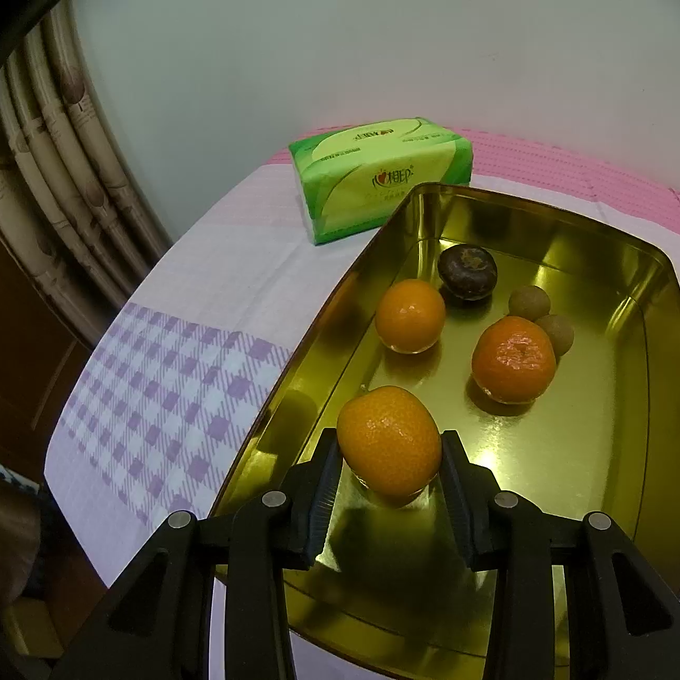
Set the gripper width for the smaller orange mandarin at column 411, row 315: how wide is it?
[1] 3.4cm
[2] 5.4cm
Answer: [1] 3.4cm
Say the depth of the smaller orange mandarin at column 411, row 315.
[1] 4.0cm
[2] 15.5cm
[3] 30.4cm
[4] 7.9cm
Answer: [2] 15.5cm
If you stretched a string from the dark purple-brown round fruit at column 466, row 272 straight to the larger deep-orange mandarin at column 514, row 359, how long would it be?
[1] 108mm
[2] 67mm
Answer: [2] 67mm
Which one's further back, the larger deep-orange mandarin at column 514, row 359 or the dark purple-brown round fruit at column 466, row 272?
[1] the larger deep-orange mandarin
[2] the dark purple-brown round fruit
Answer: [2] the dark purple-brown round fruit
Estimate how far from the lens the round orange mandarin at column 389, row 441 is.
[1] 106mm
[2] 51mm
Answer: [1] 106mm
